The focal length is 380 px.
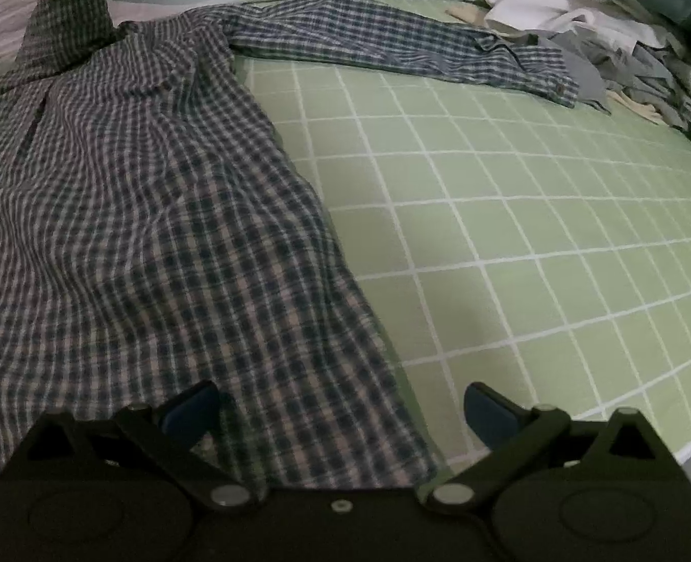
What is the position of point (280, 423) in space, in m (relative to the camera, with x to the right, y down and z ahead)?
(-0.028, 0.060, 0.152)

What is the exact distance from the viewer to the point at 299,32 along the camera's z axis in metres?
0.325

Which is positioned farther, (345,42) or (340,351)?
(345,42)

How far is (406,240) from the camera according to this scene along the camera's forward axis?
20.9cm

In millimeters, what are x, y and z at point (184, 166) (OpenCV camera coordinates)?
(-99, -71, 213)

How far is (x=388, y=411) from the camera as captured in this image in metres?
0.153

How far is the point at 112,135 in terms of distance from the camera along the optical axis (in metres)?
0.238

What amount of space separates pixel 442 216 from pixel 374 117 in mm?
107

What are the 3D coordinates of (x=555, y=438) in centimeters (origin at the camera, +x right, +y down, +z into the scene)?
(4.7, 3.5, 7.0)

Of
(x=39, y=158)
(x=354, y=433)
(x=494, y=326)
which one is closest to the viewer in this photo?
(x=354, y=433)

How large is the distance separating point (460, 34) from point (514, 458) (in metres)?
0.410

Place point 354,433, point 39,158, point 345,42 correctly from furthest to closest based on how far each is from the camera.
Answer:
point 345,42 > point 39,158 > point 354,433

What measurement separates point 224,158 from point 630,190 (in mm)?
326

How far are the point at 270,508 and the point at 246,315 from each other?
133 mm

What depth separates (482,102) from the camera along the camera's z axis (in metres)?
0.300

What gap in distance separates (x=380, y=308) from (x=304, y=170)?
10.7 centimetres

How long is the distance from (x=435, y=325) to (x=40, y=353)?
0.215 metres

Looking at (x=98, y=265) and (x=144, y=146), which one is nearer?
(x=98, y=265)

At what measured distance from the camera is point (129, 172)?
0.716 ft

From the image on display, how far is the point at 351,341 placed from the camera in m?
0.172

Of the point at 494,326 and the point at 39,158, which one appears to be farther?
the point at 39,158

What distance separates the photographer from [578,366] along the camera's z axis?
0.172m

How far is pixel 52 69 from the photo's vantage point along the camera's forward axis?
318 mm
